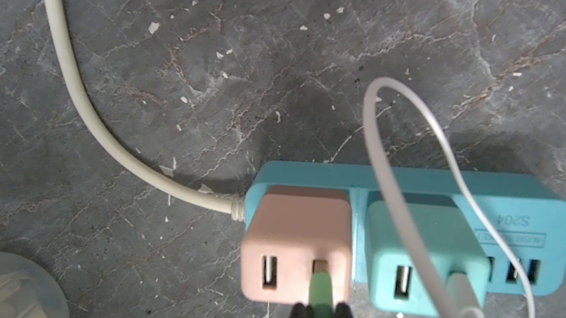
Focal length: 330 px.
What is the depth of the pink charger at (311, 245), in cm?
12.3
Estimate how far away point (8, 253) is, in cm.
20.8
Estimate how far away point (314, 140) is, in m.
0.18
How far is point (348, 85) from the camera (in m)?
0.18
